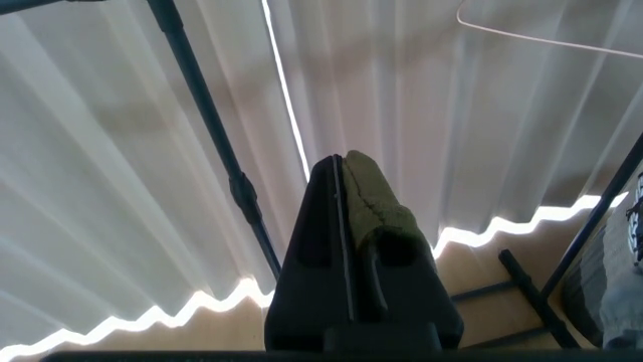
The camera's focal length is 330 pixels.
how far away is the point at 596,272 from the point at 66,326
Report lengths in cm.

roughly 169.8 centimetres

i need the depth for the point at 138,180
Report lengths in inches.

roughly 30.2 inches

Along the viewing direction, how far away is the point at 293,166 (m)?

roughly 0.817 metres

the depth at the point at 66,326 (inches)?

roughly 46.0 inches

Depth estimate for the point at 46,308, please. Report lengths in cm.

roughly 108.0 centimetres

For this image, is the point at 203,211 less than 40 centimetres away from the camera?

no

